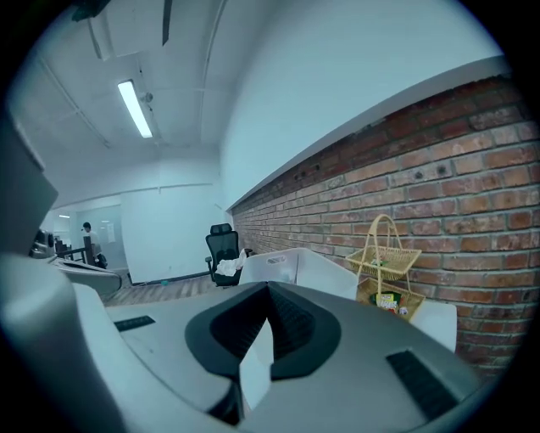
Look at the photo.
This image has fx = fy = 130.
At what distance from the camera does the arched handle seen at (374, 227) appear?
28 cm
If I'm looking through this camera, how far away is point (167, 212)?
224 cm
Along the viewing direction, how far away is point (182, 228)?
235 cm
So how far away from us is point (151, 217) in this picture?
209 cm
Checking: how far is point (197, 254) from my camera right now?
244 cm
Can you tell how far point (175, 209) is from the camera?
232 cm
